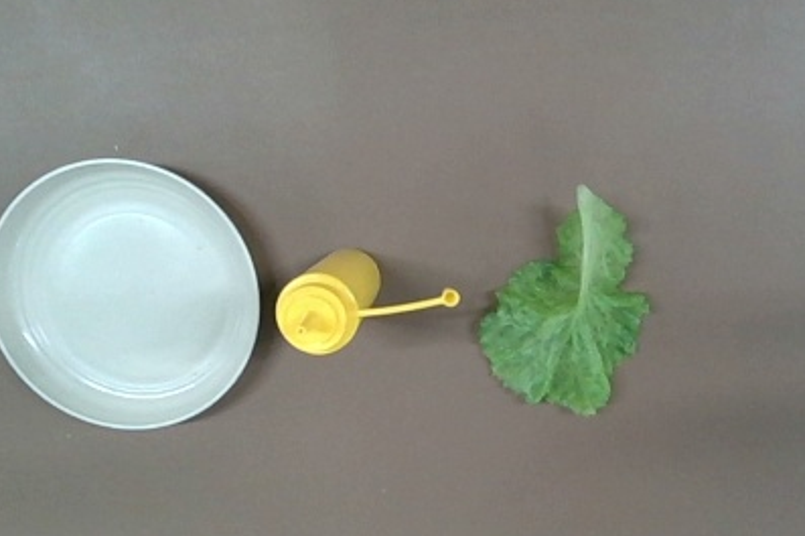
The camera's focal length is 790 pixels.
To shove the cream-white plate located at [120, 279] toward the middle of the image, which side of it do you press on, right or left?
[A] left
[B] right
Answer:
[A]
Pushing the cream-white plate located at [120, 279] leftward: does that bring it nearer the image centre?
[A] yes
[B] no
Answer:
[B]
